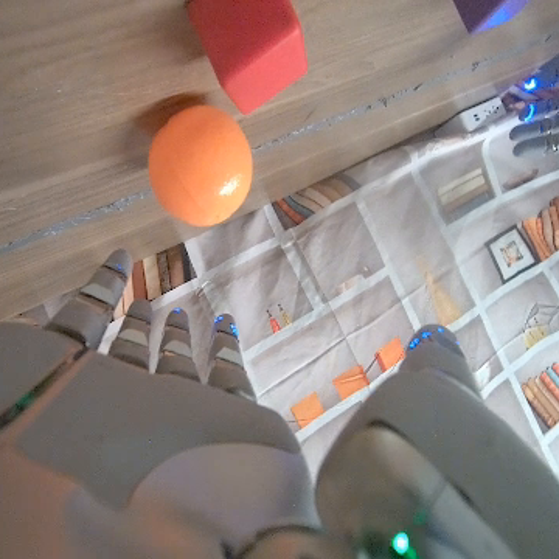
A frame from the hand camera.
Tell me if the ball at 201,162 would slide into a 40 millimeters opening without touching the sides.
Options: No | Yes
No
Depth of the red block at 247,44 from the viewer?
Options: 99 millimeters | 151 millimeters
151 millimeters
